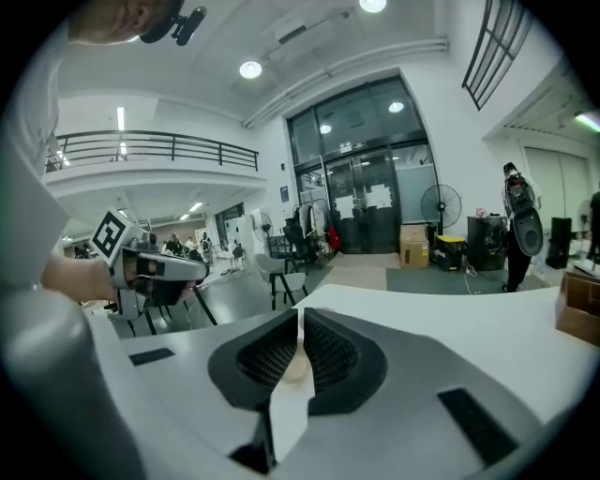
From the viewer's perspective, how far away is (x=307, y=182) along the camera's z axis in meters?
4.119

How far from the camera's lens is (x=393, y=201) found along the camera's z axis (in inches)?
112.10

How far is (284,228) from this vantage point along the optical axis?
2.808 metres

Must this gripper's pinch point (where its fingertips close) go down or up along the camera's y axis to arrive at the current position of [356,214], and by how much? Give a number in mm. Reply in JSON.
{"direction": "up", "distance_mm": 694}

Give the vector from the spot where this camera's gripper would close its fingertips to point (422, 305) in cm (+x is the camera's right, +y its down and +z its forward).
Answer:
(42.0, 16.9, 26.0)

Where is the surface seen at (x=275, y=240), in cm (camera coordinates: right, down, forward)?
(-80.0, 2.1, 446.3)

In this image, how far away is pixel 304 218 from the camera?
356.0 cm

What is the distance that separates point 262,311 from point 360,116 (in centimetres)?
477.0

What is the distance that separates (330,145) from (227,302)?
439.0 cm

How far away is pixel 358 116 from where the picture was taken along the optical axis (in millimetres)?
2855

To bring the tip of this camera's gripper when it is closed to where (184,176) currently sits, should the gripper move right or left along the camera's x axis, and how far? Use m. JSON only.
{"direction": "left", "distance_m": 2.539}

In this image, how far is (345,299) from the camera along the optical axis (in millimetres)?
524

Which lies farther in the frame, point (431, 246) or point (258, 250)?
point (258, 250)

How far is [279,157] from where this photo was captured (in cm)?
400.2

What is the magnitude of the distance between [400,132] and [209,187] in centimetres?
503.7

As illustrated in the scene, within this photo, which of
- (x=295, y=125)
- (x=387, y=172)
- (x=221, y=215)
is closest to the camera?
(x=387, y=172)

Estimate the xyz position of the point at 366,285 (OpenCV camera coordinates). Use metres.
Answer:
(0.979, 0.680, 1.945)

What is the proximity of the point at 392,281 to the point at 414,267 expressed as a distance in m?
0.682

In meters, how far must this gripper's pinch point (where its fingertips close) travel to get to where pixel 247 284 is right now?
2.979

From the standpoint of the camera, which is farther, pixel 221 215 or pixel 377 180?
pixel 221 215

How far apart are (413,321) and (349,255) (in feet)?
10.940

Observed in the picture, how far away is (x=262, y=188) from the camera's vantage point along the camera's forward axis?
4551 mm

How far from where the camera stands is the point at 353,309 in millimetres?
451

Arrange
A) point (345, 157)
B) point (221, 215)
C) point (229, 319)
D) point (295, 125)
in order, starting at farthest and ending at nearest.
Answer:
1. point (221, 215)
2. point (295, 125)
3. point (345, 157)
4. point (229, 319)

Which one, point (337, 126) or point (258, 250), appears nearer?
point (337, 126)

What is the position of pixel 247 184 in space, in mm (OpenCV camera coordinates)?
(-1571, -1643, 3882)

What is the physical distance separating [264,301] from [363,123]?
14.887 ft
